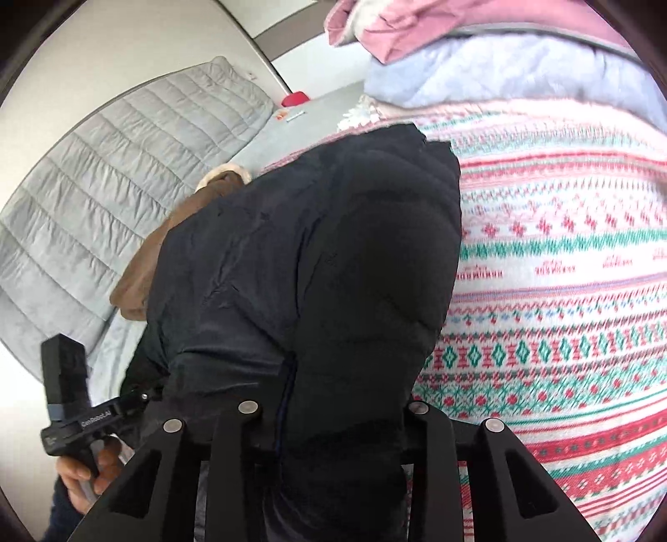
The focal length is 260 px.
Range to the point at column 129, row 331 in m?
0.480
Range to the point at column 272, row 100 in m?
1.189
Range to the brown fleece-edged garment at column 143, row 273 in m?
0.441
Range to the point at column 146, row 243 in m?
0.540
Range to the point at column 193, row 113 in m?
0.783
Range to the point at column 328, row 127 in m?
0.612
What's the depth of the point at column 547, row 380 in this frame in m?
0.114
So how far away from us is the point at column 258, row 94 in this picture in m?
1.106
